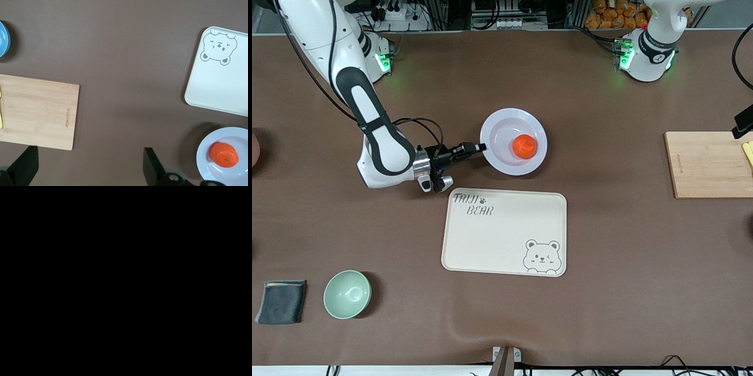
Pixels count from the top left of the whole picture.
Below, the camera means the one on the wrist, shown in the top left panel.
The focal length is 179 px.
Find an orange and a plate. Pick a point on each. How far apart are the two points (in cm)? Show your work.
Orange: at (224, 155), depth ≈ 60.6 cm
Plate: at (209, 167), depth ≈ 65.0 cm
Offset across the image ≈ 6.6 cm
Depth offset = 65.0 − 60.6 = 4.4 cm
Straight-line distance = √(offset across the image² + depth offset²) = √(6.6² + 4.4²) = 7.9 cm
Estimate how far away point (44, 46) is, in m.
0.583
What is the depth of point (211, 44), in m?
0.581
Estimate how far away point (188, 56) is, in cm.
59.1
